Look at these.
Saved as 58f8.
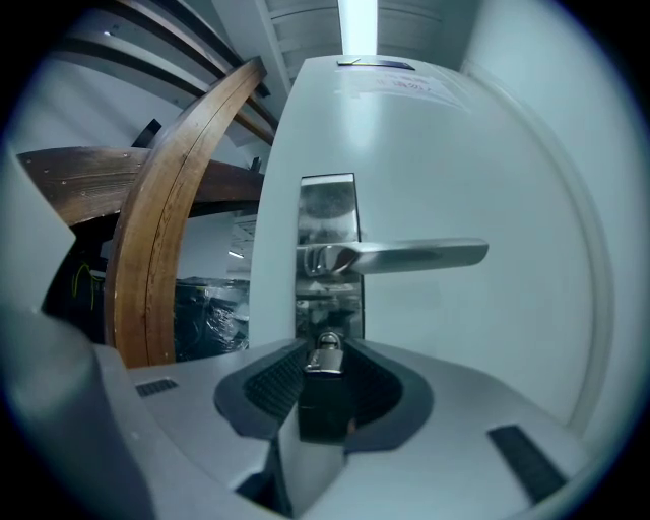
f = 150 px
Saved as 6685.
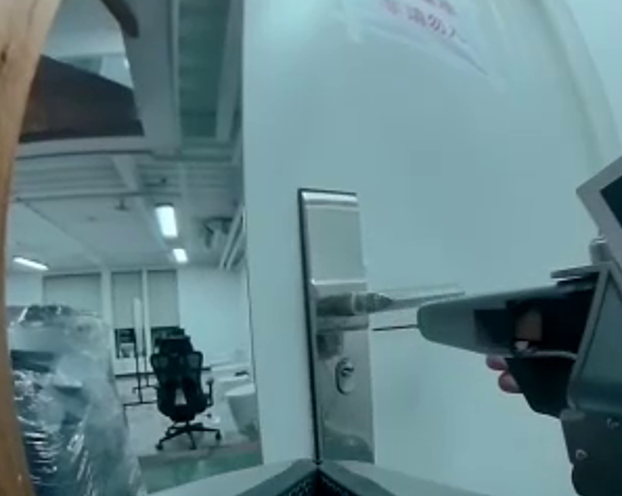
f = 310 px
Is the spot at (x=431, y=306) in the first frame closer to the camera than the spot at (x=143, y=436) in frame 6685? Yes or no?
Yes.

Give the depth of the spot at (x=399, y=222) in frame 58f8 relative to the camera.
5.8 inches.

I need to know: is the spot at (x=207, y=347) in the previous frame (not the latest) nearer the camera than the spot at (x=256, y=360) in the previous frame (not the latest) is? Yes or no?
No.

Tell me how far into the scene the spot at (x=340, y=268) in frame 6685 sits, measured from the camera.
13.1 inches.

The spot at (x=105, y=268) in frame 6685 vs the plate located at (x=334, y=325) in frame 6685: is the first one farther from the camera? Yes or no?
Yes.

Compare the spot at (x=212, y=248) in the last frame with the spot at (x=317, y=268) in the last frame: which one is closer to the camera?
The spot at (x=317, y=268) in the last frame.

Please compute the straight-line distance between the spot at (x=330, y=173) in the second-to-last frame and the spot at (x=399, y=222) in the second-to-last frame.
3.8 inches.

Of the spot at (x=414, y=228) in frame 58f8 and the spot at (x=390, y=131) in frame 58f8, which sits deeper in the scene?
The spot at (x=390, y=131) in frame 58f8.

